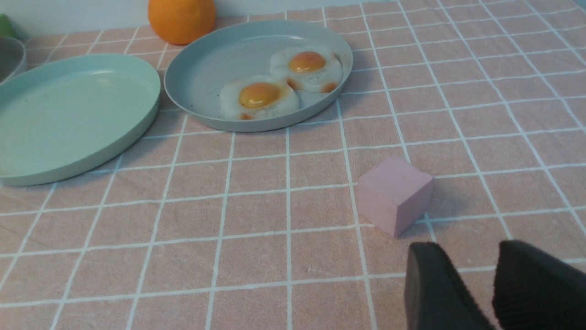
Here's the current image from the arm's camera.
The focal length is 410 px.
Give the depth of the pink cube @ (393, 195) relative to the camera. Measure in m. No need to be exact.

~0.25 meters

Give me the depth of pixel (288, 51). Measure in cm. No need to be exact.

~45 centimeters

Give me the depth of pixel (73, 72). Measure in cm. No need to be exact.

~46 centimeters

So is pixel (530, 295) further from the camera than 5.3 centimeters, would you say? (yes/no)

yes

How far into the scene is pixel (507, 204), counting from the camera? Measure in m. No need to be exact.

~0.28 meters

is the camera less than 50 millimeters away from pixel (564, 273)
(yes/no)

no

